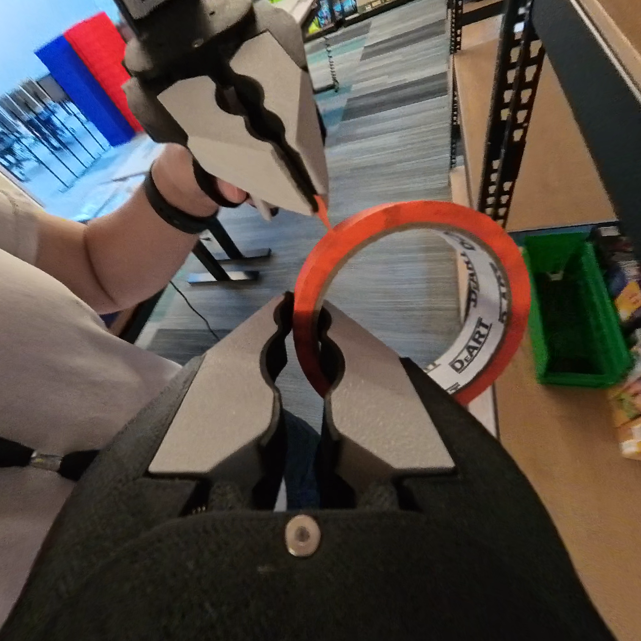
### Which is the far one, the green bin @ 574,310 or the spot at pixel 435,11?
The spot at pixel 435,11

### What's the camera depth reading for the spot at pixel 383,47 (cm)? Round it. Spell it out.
Three hundred sixty-two centimetres

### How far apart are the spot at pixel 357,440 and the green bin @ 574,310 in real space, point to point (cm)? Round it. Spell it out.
Seventy-six centimetres

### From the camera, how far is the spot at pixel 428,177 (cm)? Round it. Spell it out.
Two hundred six centimetres

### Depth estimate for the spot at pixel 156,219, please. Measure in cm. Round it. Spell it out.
Twenty-eight centimetres

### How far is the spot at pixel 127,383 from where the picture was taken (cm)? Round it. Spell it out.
Twenty-five centimetres

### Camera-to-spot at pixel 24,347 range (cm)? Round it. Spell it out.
Nineteen centimetres

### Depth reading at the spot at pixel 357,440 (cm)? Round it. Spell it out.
Seven centimetres

